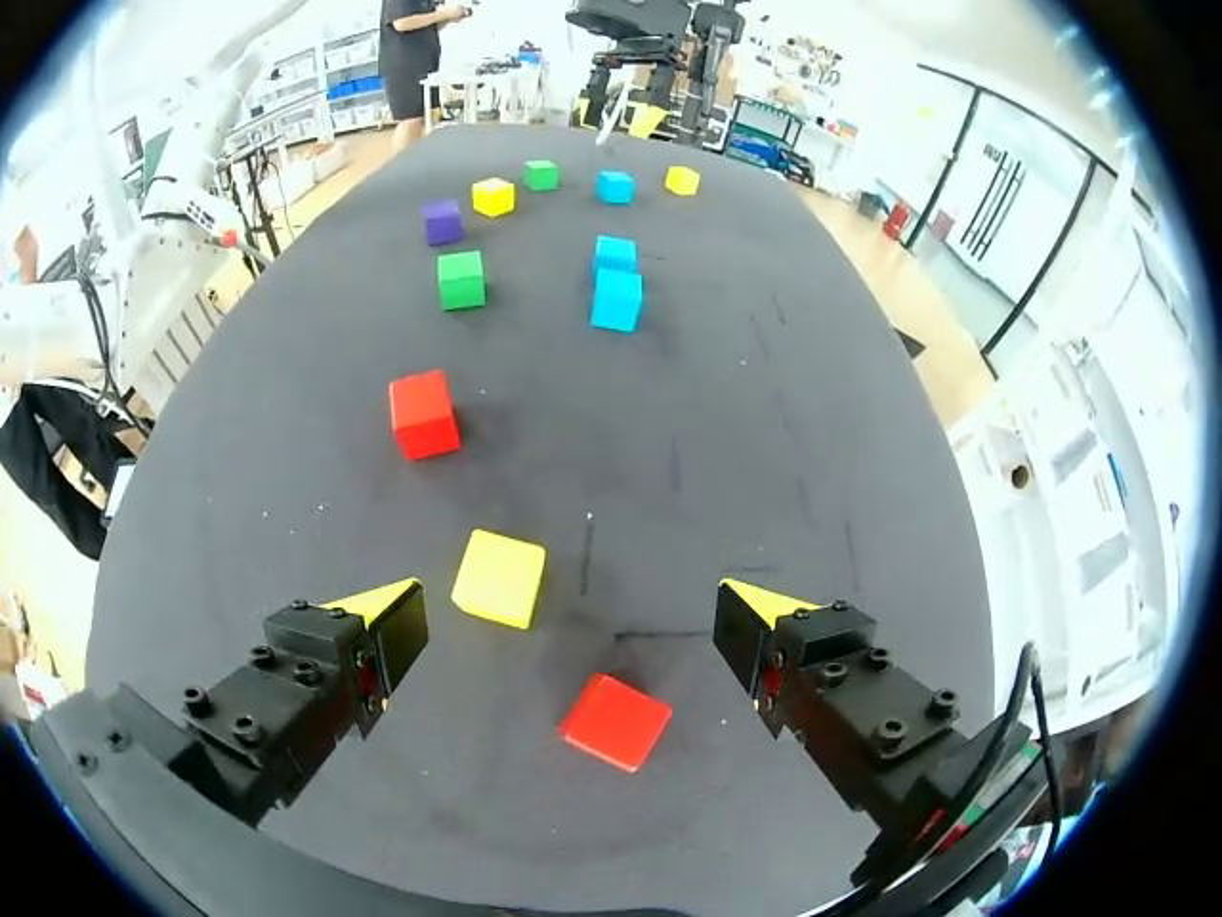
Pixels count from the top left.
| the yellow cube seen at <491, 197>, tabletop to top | 2.9 cm. |
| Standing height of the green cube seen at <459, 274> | 3.1 cm. |
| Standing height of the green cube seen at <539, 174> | 2.7 cm. |
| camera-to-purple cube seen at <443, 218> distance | 28.9 cm. |
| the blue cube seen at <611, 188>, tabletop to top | 3.0 cm. |
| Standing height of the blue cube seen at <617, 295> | 3.1 cm. |
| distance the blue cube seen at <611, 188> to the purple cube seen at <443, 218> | 19.1 cm. |
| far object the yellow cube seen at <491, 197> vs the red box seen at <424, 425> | The yellow cube. |
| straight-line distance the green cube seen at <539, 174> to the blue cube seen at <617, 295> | 25.3 cm. |
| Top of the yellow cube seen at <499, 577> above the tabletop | 3.1 cm. |
